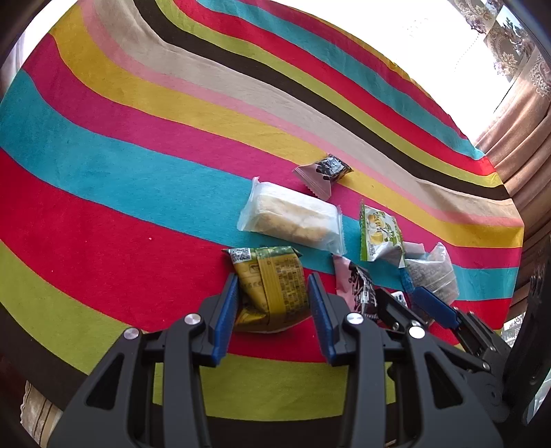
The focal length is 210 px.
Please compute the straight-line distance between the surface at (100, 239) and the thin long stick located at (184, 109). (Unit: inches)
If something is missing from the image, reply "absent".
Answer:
absent
Locate a yellow-green snack packet and estimate the distance from the camera (inches). If something is missing from the image, reply "absent".
Answer:
(272, 289), 4.3 inches
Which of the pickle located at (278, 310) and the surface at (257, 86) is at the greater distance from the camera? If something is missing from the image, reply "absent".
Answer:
absent
Depth reading at the surface at (412, 226)? (Unit: inches)
Answer:
About 9.8 inches.
